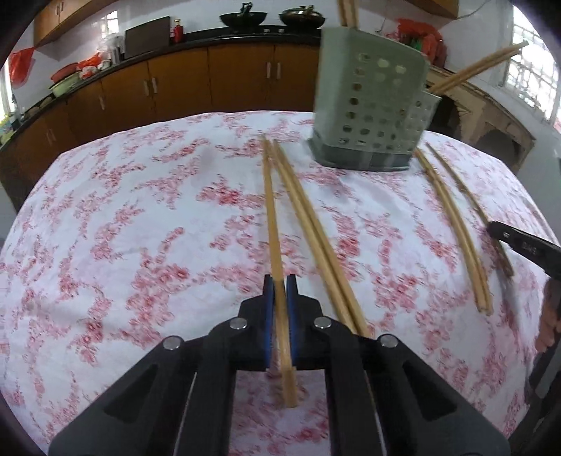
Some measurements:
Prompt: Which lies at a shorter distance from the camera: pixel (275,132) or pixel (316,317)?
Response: Pixel (316,317) is in front.

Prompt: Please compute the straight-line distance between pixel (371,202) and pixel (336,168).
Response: Looks like 5.6 cm.

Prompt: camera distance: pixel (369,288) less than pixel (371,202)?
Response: yes

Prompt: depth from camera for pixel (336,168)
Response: The camera is 21.8 cm from pixel (336,168).

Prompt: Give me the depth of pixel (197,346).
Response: That's 7.1 cm.

